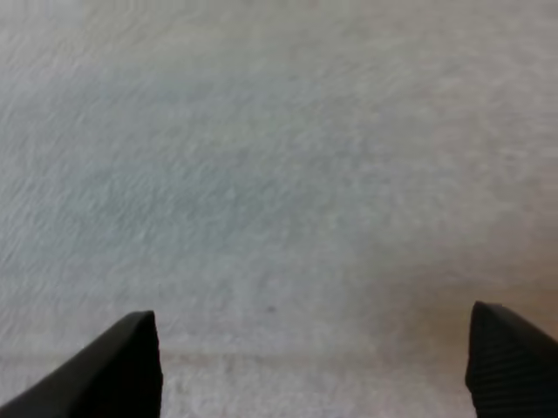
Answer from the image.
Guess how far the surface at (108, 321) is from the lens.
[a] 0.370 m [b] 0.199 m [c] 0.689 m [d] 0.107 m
a
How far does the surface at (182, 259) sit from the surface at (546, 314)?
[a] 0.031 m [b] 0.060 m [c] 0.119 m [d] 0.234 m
d
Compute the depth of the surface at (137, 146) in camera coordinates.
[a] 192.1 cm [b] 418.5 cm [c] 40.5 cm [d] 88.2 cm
c
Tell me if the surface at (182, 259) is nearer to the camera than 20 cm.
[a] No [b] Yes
a
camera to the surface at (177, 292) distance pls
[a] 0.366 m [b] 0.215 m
a
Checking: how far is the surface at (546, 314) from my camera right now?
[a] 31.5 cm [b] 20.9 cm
a
